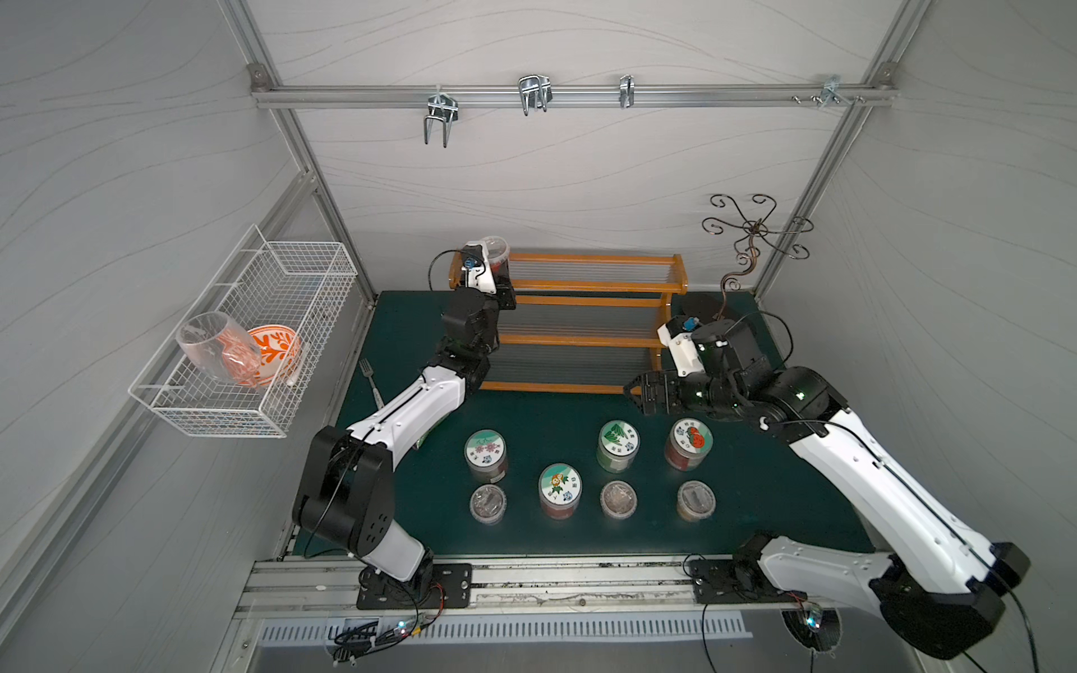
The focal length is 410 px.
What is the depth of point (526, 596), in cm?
74.1
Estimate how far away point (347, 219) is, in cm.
108.8
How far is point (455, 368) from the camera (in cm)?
63.0
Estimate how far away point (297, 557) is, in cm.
81.7
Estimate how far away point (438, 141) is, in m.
0.755
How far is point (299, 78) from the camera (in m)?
0.820
